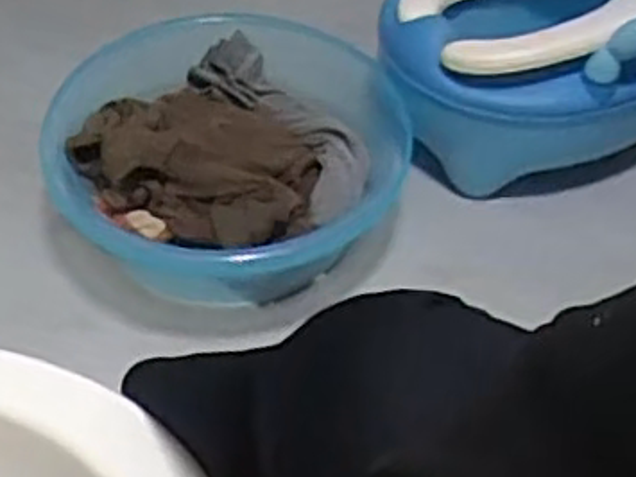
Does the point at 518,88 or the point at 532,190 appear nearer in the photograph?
the point at 518,88

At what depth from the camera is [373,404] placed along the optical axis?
0.42 m

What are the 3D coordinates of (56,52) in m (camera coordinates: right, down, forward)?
(-0.362, -0.257, 1.385)

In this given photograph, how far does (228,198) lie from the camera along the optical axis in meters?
1.05

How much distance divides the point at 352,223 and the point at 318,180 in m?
0.13

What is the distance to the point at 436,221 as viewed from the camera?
3.754ft

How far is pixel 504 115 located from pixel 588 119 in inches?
3.29

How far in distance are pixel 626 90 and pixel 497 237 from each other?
8.08 inches

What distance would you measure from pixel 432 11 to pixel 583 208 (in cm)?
27.3

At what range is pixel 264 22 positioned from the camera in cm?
113.6

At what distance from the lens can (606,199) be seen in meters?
1.19

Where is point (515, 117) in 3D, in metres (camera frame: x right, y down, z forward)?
(0.196, -0.123, 1.061)

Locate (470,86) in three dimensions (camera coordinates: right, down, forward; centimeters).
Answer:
(15.1, -15.3, 105.0)

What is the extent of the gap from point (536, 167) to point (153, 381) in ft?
1.79

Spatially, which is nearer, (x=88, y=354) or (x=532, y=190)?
(x=88, y=354)

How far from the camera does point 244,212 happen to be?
39.16 inches

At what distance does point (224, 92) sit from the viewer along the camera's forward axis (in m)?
1.16

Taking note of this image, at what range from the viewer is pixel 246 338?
1.00 m

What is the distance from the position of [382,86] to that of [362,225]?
247 millimetres

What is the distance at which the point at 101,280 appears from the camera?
1048 millimetres
